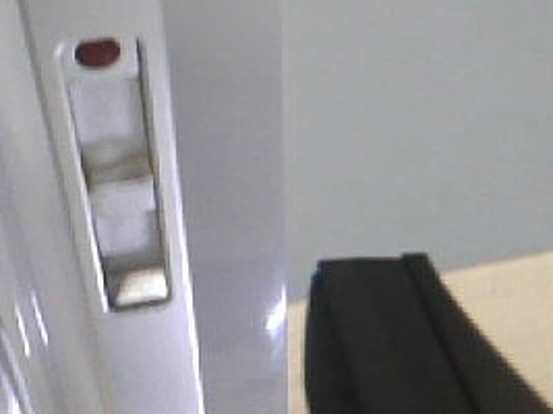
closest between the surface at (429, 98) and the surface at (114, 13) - the surface at (114, 13)
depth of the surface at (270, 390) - 0.3 m
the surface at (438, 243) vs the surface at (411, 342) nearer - the surface at (411, 342)
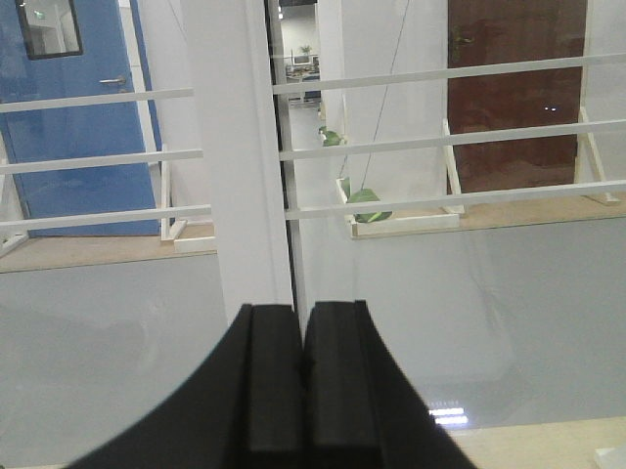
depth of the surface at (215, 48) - 0.5 m
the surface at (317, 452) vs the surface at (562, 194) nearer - the surface at (317, 452)
